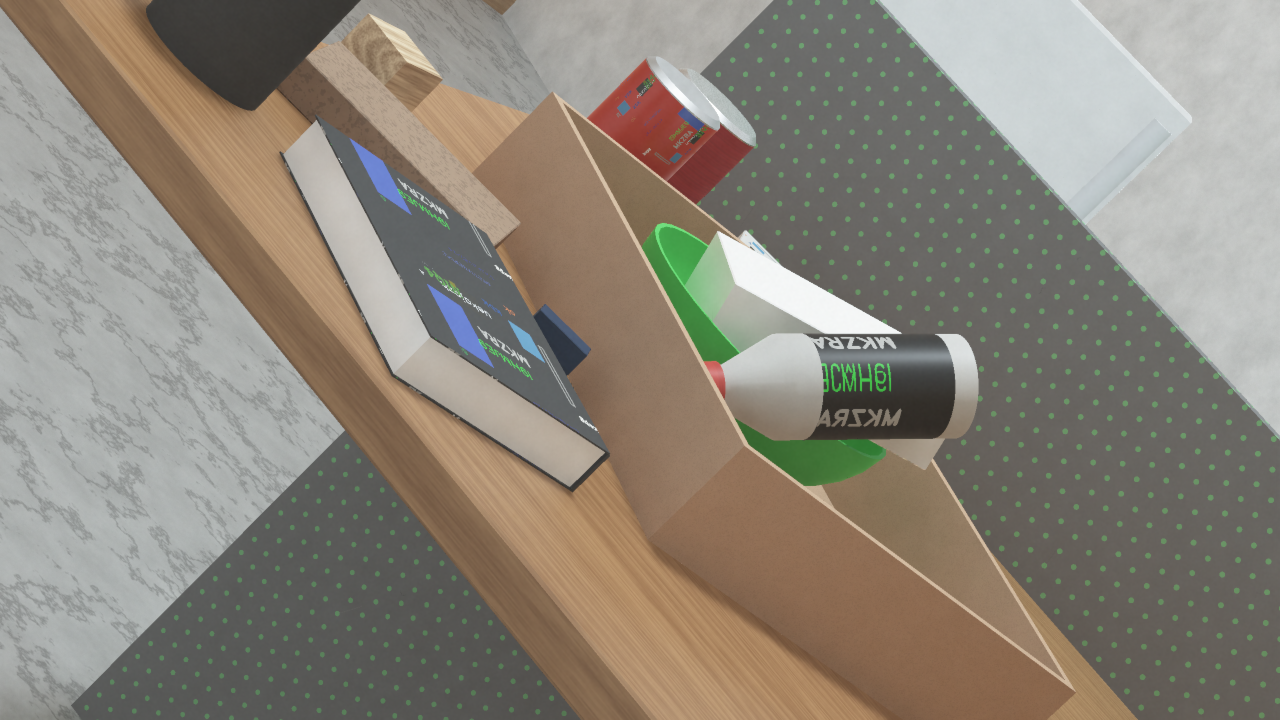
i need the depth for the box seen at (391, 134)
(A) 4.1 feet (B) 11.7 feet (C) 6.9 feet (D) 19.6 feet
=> C
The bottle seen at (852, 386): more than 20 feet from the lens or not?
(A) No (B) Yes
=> A
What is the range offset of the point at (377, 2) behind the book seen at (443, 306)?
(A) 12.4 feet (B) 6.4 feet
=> A
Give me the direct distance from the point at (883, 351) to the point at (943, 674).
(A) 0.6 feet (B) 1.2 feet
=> A
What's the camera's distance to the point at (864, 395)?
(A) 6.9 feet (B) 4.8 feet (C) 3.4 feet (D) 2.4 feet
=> A
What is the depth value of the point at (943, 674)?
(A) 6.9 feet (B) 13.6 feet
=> A
